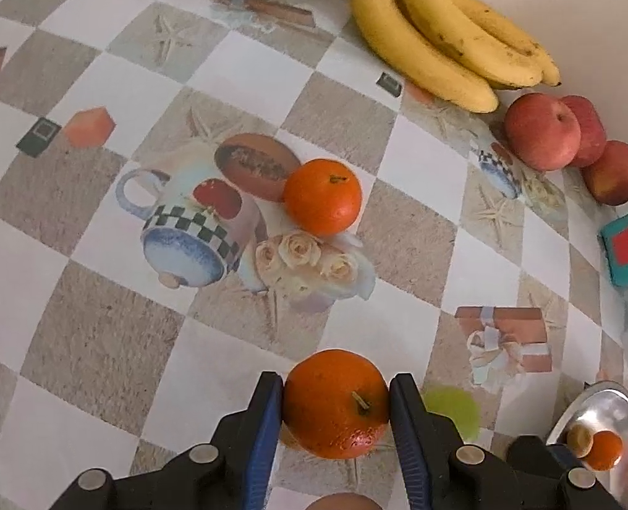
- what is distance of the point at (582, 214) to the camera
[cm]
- About 32.9 centimeters
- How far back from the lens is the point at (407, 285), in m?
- About 0.219 meters
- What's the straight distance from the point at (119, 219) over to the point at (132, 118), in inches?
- About 2.5 inches
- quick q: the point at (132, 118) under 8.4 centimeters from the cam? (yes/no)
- No
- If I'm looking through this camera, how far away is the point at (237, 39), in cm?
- About 23.3 centimeters
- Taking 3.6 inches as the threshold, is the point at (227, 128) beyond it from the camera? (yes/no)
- Yes
